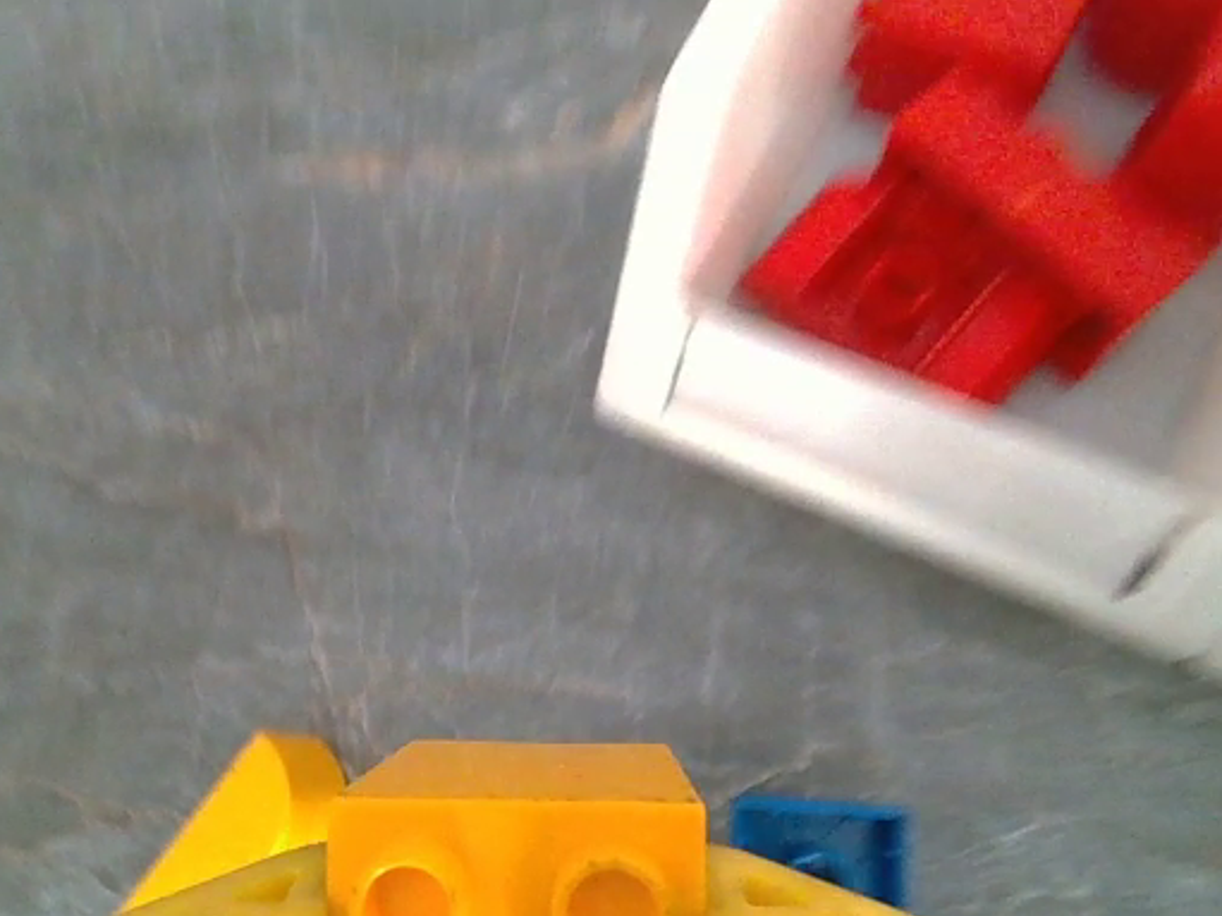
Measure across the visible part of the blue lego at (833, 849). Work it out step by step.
True size: about 3.2 cm
Endpoints: (729, 840), (910, 857)
Apparent size = sqrt((910 - 729)^2 + (857 - 840)^2) = 182 px
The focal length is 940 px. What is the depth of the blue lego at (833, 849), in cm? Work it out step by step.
Depth = focal length * true size / apparent size = 940 * 3.2 / 182 = 16.5 cm
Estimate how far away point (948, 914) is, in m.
0.19
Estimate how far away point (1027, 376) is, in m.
0.20
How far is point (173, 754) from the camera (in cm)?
22.6
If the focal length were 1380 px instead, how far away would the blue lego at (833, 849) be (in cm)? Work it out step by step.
Depth = focal length * true size / apparent size = 1380 * 3.2 / 182 = 24.3 cm
